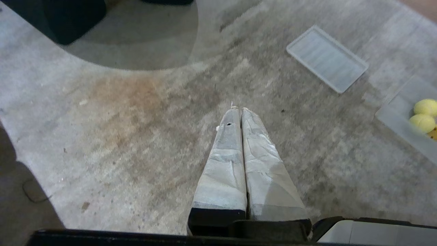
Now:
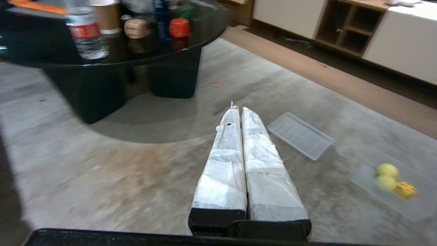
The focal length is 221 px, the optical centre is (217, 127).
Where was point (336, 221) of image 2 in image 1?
[353, 165]
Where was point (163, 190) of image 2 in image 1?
[161, 129]
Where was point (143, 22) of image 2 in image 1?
out of view
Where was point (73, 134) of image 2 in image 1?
[49, 59]
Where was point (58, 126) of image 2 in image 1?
[28, 48]
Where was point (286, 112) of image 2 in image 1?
[313, 25]
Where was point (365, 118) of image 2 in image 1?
[417, 33]
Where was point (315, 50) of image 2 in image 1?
out of view
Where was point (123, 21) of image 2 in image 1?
out of view
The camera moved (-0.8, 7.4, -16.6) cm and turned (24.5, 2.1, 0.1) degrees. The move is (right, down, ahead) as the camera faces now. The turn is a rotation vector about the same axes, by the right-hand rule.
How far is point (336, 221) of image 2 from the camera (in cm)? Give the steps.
In image 1: (353, 165)
Lens distortion: small
Corrected for the turn = (353, 165) rotated by (-24.5, -2.1, -0.1) degrees = (366, 275)
Disparity in y = 275 - 221 = 54 px
Pixels from centre = 275 - 127 = 148 px
Depth = (focal length * move down - pixels from centre * move ahead) / disparity = (221 * 7.4 - 148 * (-16.6)) / 54 = (1635.4 - (-2456.8)) / 54 = 4092.2 / 54 = 75.8 cm
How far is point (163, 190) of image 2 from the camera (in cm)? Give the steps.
In image 1: (161, 129)
Lens distortion: small
Corrected for the turn = (161, 129) rotated by (-24.5, -2.1, -0.1) degrees = (146, 231)
Disparity in y = 231 - 190 = 41 px
Pixels from centre = 231 - 127 = 104 px
Depth = (focal length * move down - pixels from centre * move ahead) / disparity = (221 * 7.4 - 104 * (-16.6)) / 41 = (1635.4 - (-1726.4)) / 41 = 3361.8 / 41 = 82.0 cm
